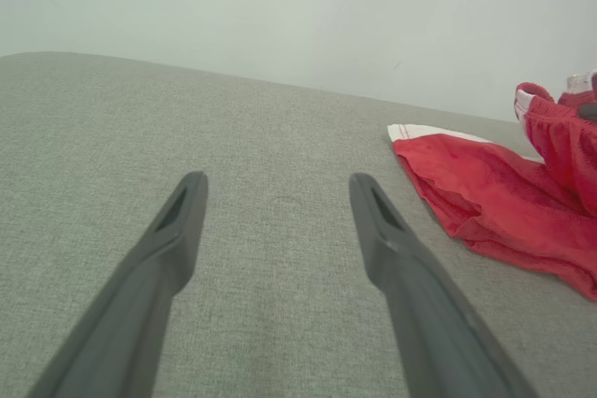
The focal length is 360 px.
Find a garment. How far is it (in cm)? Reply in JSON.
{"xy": [565, 216], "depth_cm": 24.8}
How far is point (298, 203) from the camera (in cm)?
25.4
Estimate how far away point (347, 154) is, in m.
0.313
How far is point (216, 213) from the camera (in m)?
0.235
